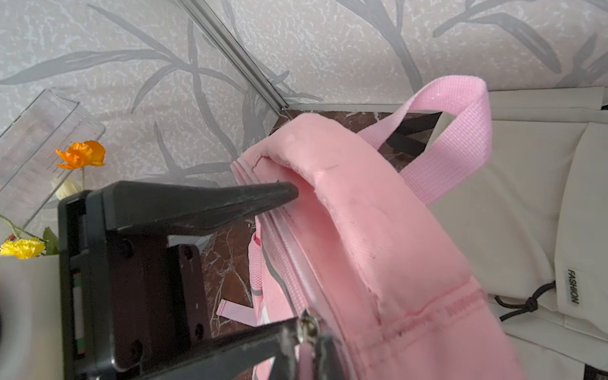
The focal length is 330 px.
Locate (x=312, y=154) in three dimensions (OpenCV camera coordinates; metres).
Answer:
(0.004, -0.015, 0.145)

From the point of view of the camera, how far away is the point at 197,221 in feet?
0.51

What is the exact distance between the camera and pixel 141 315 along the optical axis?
144 mm

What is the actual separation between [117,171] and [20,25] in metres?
0.27

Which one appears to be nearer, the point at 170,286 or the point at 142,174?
the point at 170,286

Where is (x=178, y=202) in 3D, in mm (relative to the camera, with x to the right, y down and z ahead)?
(-54, 5, 142)

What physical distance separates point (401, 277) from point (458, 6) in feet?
1.44

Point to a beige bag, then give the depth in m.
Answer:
[605,197], 0.354 m

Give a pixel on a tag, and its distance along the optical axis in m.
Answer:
(573, 284), 0.331 m

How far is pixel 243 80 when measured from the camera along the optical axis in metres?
0.79

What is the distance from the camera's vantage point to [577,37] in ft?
1.27

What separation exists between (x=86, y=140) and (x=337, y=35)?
440 millimetres

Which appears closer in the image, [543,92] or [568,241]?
[568,241]

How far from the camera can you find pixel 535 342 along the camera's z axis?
0.32 meters

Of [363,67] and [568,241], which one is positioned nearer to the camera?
[568,241]

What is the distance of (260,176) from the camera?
0.17 m

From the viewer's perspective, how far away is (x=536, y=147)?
0.41 metres

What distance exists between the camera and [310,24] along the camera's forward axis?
1.905 ft

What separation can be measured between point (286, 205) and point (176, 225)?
5.3cm
